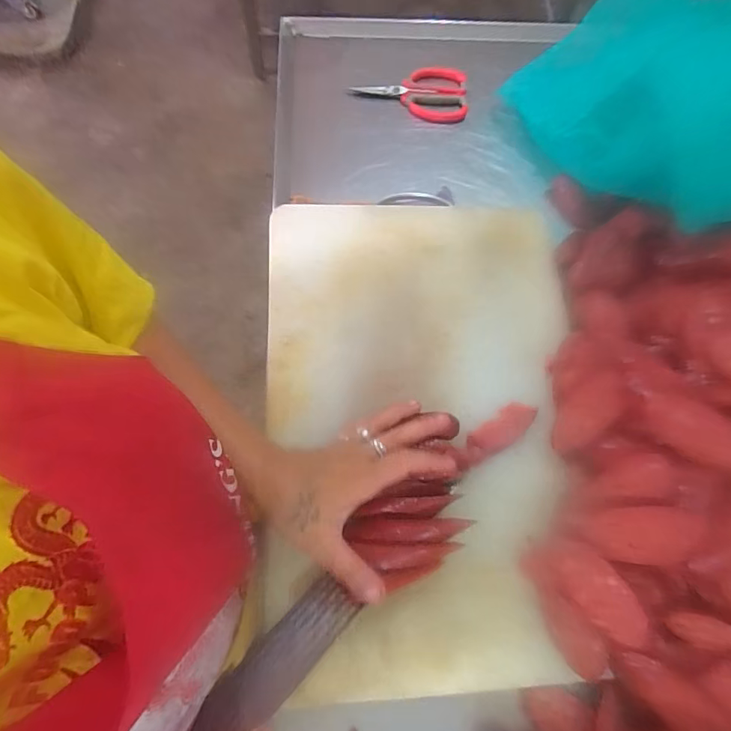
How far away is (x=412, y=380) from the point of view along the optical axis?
434 millimetres

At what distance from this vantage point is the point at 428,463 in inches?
13.72

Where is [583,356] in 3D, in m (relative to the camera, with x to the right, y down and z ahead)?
(0.196, -0.008, 0.418)

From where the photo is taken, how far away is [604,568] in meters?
0.35

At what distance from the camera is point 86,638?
0.20m

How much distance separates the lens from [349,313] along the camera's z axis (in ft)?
1.47

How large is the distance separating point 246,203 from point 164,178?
31.4 centimetres

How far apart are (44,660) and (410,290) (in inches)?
14.85

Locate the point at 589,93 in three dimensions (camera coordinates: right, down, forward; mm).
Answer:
(240, -290, 495)

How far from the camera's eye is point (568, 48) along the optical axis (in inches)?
20.06

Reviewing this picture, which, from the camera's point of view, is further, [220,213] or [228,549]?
[220,213]

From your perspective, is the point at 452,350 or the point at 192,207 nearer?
the point at 452,350

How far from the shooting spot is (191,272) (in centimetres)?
144.5

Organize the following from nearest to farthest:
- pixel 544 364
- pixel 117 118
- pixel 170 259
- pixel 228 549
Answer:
pixel 228 549 < pixel 544 364 < pixel 170 259 < pixel 117 118

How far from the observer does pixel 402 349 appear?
0.44 m

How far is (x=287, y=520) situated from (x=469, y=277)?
0.954 ft

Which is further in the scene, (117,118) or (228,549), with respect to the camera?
(117,118)

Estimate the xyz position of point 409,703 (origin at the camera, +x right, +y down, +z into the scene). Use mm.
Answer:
(36, 275, 377)

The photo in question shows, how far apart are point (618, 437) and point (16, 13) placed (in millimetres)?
2440

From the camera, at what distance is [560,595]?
0.36 m

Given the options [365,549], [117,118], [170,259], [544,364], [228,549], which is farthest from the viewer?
[117,118]

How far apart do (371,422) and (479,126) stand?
413mm

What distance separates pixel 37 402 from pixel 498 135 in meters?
0.56
